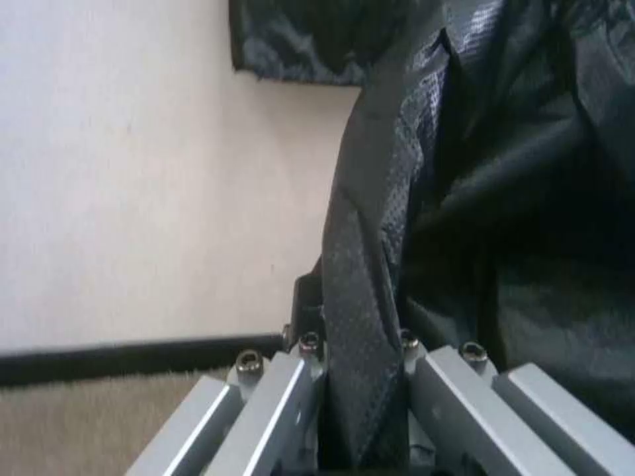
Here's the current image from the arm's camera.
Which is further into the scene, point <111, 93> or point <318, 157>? point <318, 157>
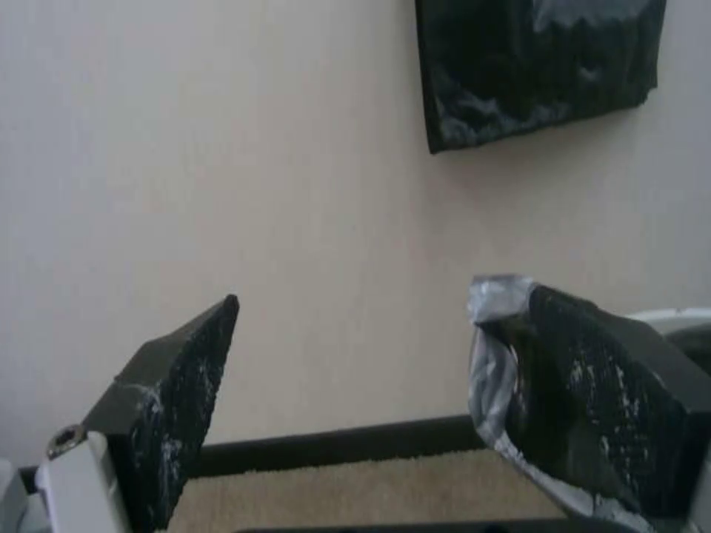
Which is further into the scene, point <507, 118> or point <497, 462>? point <497, 462>
